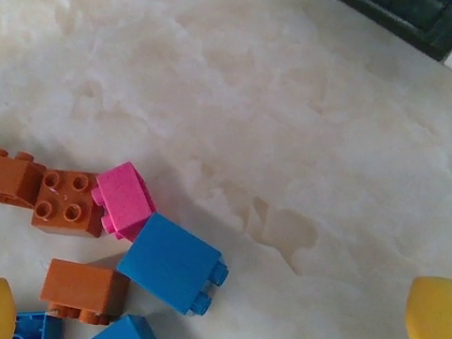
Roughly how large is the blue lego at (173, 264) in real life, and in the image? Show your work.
Physical span ≈ 4.0 cm
Opposite edges: (135, 239), (206, 286)
Apparent span = √((206 - 135)² + (286 - 239)²) = 85 px
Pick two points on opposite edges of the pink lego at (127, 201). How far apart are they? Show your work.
Physical span ≈ 2.2 cm
Opposite edges: (105, 211), (148, 193)
Apparent span = √((148 - 105)² + (211 - 193)²) = 47 px
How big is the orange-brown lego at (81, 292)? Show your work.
Physical span ≈ 4.1 cm
Opposite edges: (44, 285), (125, 301)
Apparent span = √((125 - 44)² + (301 - 285)²) = 83 px
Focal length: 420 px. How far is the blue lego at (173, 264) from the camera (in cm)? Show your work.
Distance = focal length · physical span / apparent span = 420 · 4.0 / 85 = 19.8 cm
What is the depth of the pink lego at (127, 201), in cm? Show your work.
Distance = focal length · physical span / apparent span = 420 · 2.2 / 47 = 19.7 cm
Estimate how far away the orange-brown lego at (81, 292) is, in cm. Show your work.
Distance = focal length · physical span / apparent span = 420 · 4.1 / 83 = 20.7 cm
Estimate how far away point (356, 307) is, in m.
0.208
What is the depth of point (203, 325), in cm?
21.0
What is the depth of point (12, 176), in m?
0.219
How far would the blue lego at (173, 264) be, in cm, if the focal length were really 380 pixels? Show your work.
Distance = focal length · physical span / apparent span = 380 · 4.0 / 85 = 17.9 cm
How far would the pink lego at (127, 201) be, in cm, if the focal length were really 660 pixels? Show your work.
Distance = focal length · physical span / apparent span = 660 · 2.2 / 47 = 30.9 cm
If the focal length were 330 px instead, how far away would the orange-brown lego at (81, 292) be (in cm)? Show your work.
Distance = focal length · physical span / apparent span = 330 · 4.1 / 83 = 16.3 cm
